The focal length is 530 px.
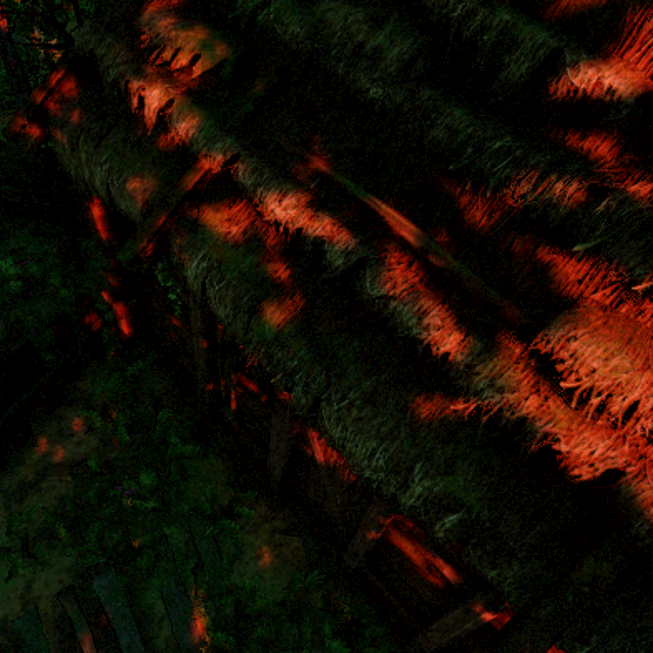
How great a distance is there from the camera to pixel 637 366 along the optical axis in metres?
2.85

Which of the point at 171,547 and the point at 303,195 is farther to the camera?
the point at 171,547

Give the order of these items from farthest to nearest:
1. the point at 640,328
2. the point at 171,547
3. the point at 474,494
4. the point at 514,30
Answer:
1. the point at 171,547
2. the point at 514,30
3. the point at 474,494
4. the point at 640,328

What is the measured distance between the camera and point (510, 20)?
350 centimetres

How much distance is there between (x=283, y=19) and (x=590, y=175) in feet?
8.83

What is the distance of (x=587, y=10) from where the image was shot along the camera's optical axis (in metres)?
3.41

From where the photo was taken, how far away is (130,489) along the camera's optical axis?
6484 millimetres

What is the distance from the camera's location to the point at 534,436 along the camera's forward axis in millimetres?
3056

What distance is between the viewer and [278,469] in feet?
20.6

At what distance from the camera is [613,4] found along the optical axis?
10.9ft

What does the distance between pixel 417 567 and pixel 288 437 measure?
187 cm

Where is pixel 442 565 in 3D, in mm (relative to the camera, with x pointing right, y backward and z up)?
(1038, -4537, -2131)

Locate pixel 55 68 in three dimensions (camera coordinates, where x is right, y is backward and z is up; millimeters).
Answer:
(-2573, -5412, 2441)

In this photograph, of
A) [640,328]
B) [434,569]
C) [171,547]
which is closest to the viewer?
[640,328]

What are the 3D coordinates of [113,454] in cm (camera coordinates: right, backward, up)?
(-274, -701, -170)

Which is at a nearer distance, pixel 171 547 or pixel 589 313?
pixel 589 313

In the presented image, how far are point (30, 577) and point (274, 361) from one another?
171 inches

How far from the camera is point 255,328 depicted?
4.01 meters

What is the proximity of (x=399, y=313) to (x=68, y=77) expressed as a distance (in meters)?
4.21

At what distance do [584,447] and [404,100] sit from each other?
261cm

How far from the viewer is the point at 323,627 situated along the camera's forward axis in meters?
5.80

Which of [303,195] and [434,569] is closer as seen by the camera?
[303,195]

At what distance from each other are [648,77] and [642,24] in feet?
1.05
